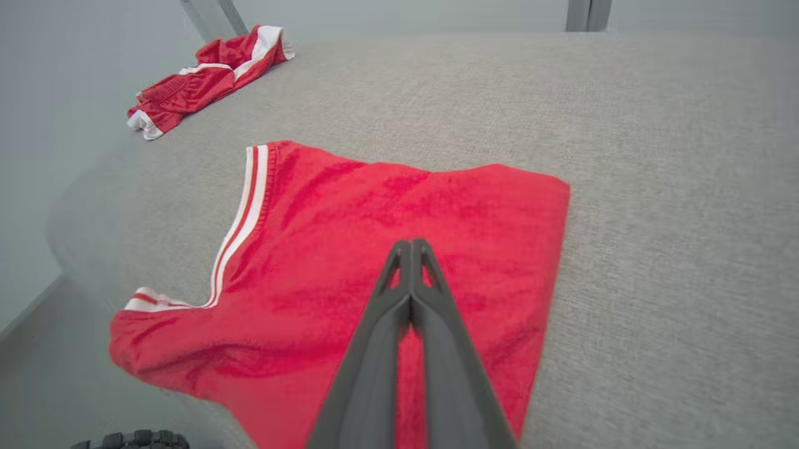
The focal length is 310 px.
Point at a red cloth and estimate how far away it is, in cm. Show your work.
Position in the image: (234, 60)
Edge pixels: (128, 123), (281, 31)
Apparent span = √((281 - 128)² + (123 - 31)²) = 179 px
True span ≈ 27.3 cm
Depth = focal length · true span / apparent span = 310 · 27.3 / 179 = 47.3 cm
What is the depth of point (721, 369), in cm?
12.3
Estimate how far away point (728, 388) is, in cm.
11.9
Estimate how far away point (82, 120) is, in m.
0.761
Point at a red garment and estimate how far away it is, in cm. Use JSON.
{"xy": [245, 351], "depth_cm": 16.0}
